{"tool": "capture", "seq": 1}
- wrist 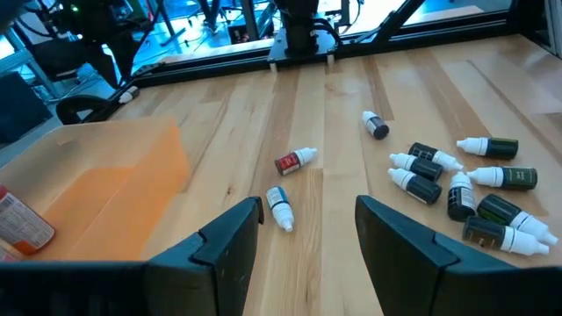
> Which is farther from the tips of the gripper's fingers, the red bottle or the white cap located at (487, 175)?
the red bottle
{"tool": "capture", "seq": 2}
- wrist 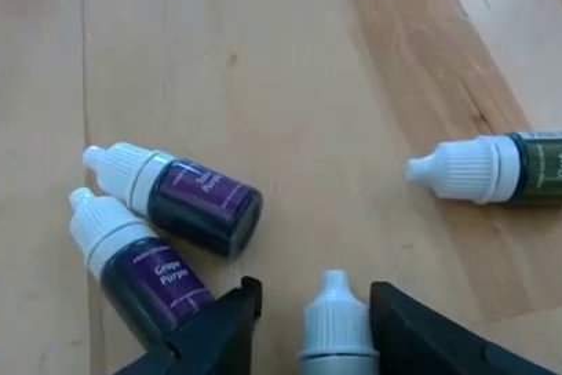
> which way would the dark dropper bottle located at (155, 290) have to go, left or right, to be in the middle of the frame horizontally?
right
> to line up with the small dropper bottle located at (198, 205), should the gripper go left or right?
left
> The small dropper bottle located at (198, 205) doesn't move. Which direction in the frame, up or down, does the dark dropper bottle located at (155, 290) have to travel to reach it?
up
